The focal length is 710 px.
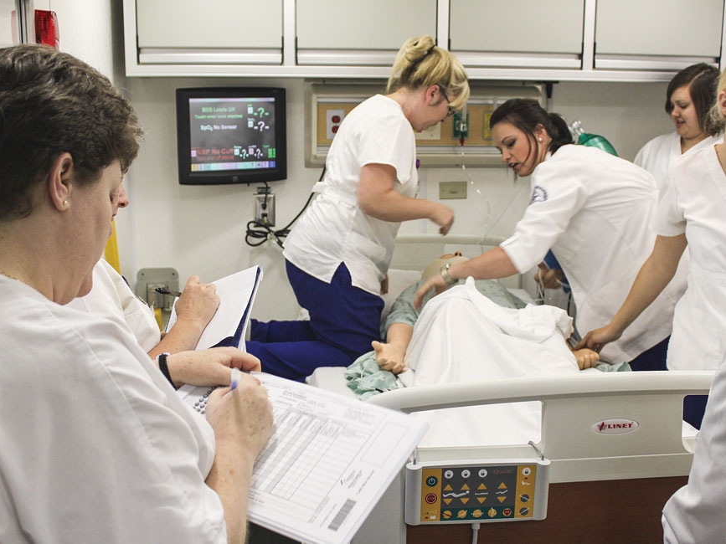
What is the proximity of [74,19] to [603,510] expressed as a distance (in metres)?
2.25

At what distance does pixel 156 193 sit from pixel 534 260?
1.85 m

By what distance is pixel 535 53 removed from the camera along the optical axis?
3.12 metres

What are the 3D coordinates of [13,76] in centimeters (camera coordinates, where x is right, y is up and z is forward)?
(-38, 21, 77)

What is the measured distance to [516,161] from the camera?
2.61 metres

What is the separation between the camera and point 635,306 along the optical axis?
218 cm

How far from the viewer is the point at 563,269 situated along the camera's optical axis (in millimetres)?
2686

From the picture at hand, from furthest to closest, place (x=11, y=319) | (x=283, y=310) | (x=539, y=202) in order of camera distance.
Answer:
(x=283, y=310)
(x=539, y=202)
(x=11, y=319)

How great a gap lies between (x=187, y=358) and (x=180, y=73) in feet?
6.62

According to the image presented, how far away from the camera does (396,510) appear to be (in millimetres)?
1384

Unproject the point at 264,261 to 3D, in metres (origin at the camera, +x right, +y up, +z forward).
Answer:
(-0.48, 0.05, 3.49)

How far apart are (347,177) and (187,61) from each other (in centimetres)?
94

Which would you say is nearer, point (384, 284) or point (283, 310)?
point (384, 284)

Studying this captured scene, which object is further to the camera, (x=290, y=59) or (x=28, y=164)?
(x=290, y=59)

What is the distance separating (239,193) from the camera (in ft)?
11.2

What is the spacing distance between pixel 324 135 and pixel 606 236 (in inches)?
57.6

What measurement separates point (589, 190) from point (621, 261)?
0.90ft

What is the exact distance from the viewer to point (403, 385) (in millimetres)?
2174

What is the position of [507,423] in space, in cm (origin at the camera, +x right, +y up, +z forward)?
(36, -38, 178)

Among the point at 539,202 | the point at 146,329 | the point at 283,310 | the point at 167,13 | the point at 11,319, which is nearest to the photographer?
the point at 11,319

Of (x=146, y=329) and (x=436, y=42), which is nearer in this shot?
(x=146, y=329)

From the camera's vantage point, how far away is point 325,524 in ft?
3.03

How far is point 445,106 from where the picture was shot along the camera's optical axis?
262cm
